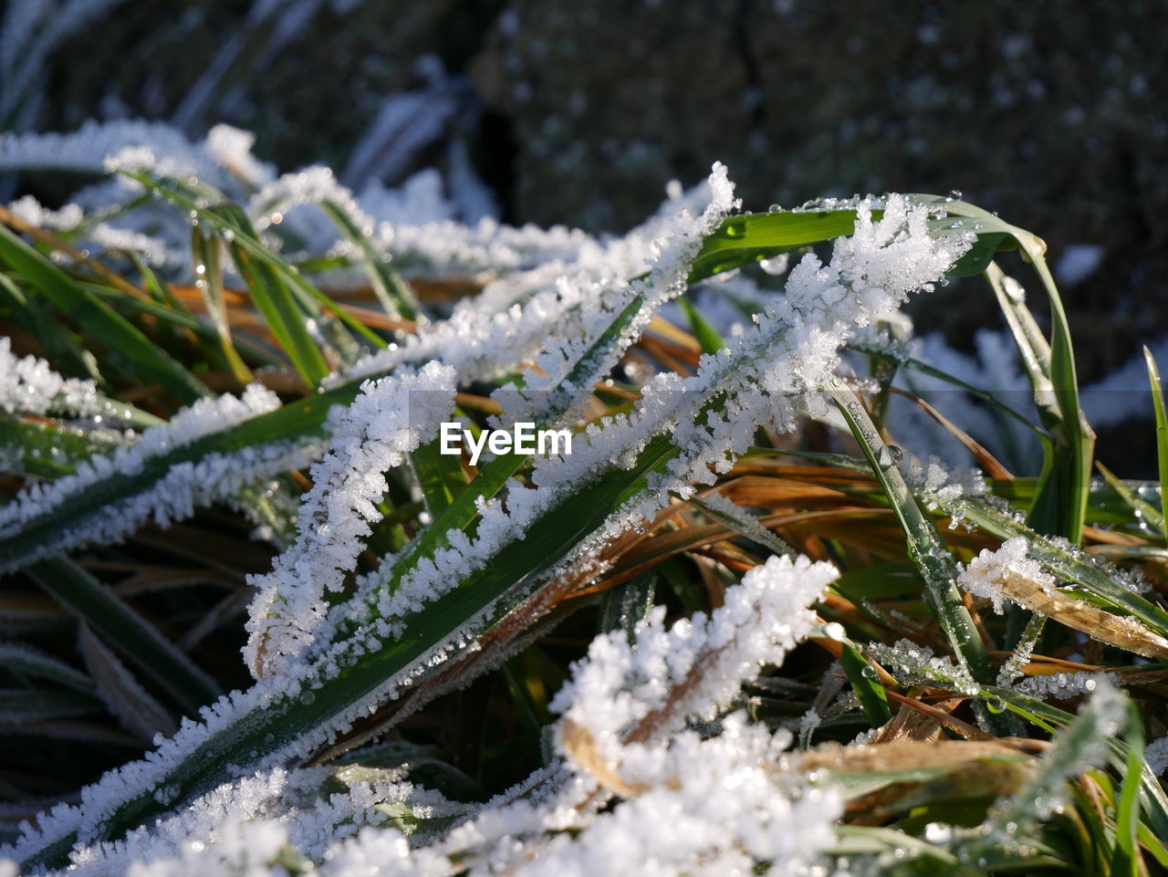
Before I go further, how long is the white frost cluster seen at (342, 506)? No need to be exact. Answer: about 0.04 meters
